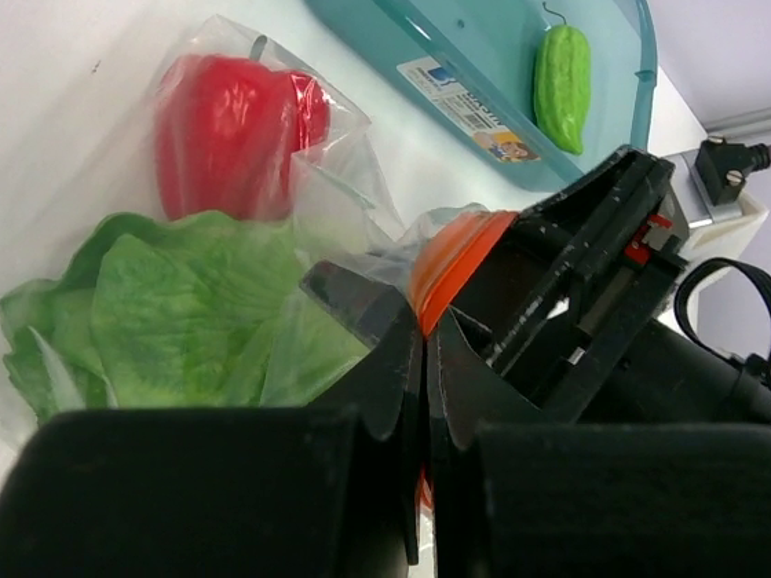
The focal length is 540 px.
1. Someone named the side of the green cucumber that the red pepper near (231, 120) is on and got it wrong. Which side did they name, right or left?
Right.
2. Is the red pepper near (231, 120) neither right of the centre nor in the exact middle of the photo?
Yes.
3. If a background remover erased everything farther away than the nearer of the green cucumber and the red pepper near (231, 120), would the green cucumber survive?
No.
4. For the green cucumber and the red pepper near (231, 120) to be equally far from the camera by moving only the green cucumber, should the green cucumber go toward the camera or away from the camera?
Toward the camera.
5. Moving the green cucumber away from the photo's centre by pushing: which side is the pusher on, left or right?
Left.
